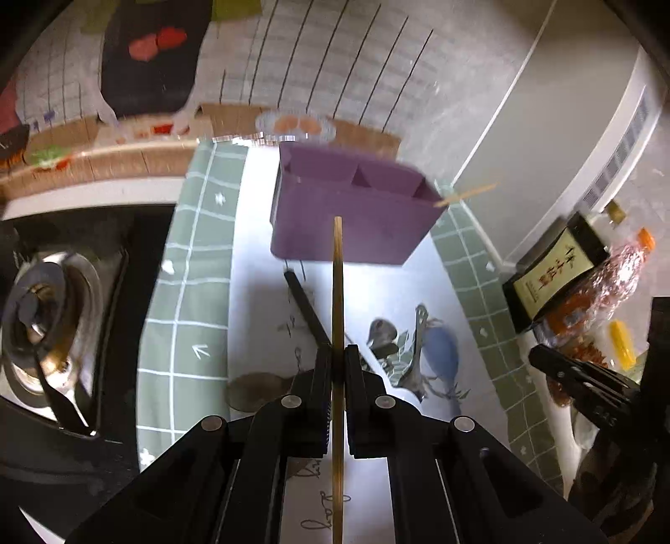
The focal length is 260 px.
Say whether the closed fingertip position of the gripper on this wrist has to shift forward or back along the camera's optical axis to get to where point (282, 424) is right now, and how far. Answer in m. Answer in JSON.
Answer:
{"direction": "back", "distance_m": 0.070}

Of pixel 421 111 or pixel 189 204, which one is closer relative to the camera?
pixel 189 204

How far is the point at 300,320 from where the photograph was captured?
249mm

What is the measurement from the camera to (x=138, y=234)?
0.768 ft

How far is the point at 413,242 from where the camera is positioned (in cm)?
30.3

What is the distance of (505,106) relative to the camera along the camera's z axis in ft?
0.97

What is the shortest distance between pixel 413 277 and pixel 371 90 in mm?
274

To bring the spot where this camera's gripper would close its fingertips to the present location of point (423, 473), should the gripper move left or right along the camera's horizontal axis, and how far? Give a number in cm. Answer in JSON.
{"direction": "right", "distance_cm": 1.9}

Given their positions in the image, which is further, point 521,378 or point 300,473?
point 521,378

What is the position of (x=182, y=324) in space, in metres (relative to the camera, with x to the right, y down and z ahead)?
(-0.136, 0.037, 0.197)

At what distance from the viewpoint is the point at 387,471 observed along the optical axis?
0.18 meters

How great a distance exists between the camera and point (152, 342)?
0.572 feet

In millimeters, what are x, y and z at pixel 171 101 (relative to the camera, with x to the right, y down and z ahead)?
(-223, -246, 229)

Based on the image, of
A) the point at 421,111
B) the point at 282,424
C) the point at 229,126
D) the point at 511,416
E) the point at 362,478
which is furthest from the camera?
the point at 421,111

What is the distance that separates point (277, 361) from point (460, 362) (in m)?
0.21

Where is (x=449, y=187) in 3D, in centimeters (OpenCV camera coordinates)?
(21.6, -18.2, 43.4)

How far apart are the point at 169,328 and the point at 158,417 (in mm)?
79

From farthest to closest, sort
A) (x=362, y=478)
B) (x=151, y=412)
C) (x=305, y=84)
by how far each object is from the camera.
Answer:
1. (x=305, y=84)
2. (x=362, y=478)
3. (x=151, y=412)

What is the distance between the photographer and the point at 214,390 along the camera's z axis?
0.18 meters

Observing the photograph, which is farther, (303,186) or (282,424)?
(303,186)

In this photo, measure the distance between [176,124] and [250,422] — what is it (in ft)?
1.26

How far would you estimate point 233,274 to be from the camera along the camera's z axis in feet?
0.81

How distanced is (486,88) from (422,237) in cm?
30.3

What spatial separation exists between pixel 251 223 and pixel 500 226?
377 mm

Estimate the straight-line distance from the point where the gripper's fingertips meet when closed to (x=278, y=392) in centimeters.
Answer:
10.1

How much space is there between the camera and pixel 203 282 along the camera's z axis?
0.23 m

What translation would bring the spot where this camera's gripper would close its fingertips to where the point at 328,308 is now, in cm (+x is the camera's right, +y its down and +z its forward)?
(-0.8, -0.8, 13.6)
